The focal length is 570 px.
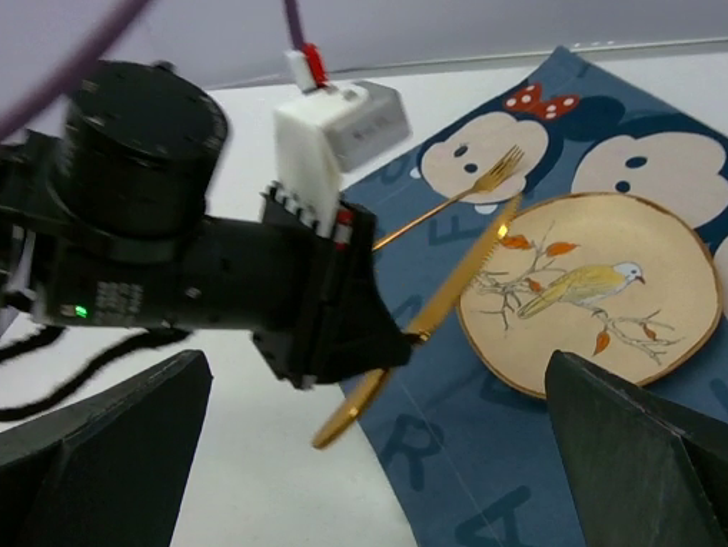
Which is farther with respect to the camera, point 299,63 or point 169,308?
point 299,63

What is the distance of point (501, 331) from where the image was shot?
0.47m

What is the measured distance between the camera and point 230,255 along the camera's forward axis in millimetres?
267

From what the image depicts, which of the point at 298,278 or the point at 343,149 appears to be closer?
the point at 343,149

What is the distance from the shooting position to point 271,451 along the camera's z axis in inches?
19.62

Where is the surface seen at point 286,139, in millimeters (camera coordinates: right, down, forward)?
(-38, -65, 277)

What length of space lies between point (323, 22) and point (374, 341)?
624mm

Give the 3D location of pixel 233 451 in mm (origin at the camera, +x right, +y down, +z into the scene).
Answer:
(-119, 163, 515)

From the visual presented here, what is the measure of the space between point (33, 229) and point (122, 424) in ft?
0.47

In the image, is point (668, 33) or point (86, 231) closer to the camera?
point (86, 231)

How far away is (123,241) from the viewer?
21.9 centimetres

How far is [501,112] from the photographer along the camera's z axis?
642 millimetres

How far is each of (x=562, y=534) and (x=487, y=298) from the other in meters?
0.20

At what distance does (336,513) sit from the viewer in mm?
441

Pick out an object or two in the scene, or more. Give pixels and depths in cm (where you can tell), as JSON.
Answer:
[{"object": "gold fork", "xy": [458, 195], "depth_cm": 59.1}, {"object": "knife", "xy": [458, 277]}, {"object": "plate", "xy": [594, 298], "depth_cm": 45.3}]

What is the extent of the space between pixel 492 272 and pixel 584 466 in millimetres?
394

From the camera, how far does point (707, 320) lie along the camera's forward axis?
1.293ft

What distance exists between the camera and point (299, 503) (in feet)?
1.50
